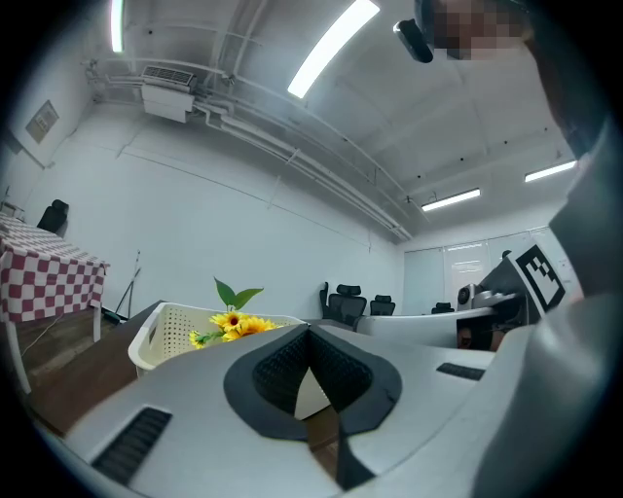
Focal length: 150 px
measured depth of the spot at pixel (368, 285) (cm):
300.3
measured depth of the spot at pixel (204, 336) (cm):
19.1
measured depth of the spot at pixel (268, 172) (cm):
219.8
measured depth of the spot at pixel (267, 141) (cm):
173.9
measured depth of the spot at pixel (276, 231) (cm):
213.5
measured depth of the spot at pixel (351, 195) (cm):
251.1
